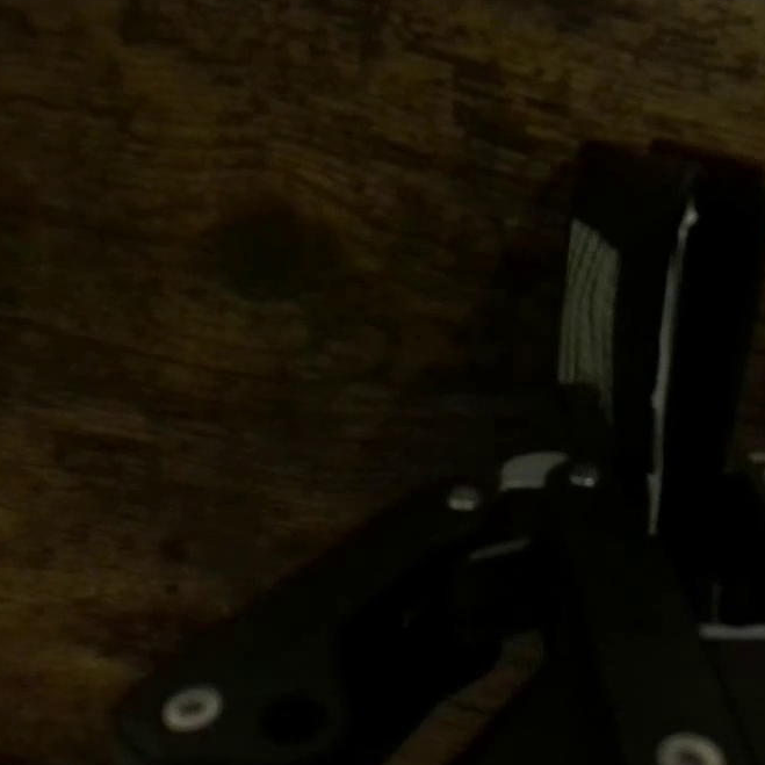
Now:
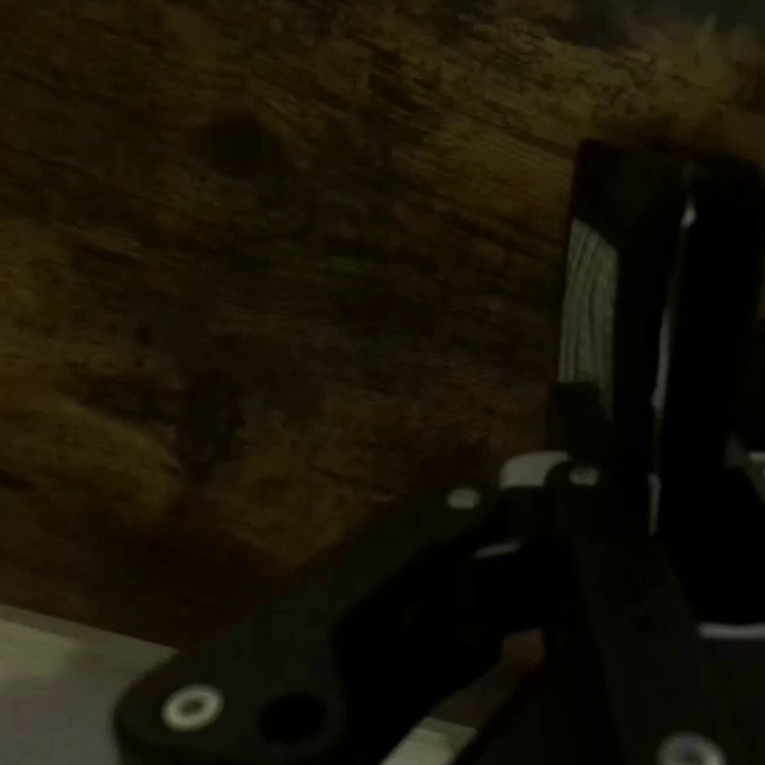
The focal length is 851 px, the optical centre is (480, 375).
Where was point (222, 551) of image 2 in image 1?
out of view
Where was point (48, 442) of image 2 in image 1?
[65, 711]
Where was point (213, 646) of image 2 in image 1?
on the gripper
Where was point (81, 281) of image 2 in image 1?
[71, 483]
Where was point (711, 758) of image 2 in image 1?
on the gripper
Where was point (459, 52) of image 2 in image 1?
[595, 44]
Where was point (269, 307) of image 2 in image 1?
[350, 482]
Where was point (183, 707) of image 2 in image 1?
on the gripper
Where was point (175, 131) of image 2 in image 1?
[170, 244]
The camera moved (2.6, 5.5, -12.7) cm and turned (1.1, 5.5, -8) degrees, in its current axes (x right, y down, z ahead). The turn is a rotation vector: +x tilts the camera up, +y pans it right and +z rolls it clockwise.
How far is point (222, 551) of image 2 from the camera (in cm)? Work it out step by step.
In image 1: out of view, so can't triangulate
Depth ≈ 37.4 cm
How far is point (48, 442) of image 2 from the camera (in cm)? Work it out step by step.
In image 1: (65, 711)
Lens distortion: small
Corrected for the turn = (65, 711) rotated by (-1.1, -5.5, 8) degrees = (-93, 679)
Parallax in y = 679 − 442 = 237 px
Pixels from centre = 679 − 375 = 304 px
Depth = (focal length × move down − pixels from centre × move ahead) ÷ parallax = (851 × 5.5 − 304 × (-12.7)) ÷ 237 = (4680.5 − (-3860.8)) ÷ 237 = 8541.3 ÷ 237 = 36.0 cm
